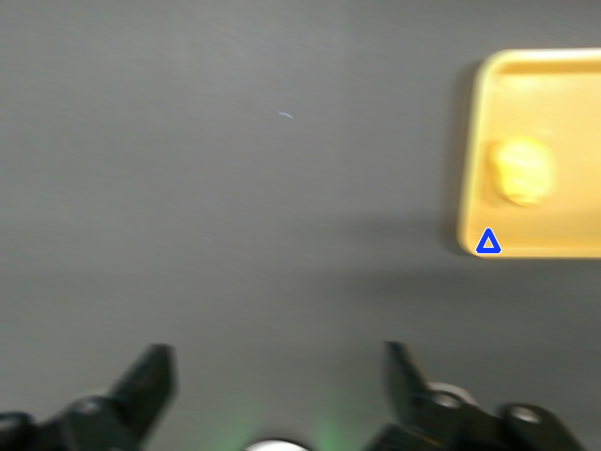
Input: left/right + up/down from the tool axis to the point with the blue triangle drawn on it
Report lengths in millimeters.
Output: 273 millimeters right, 16 millimeters up
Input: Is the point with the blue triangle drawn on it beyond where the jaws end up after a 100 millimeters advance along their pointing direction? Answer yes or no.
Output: yes
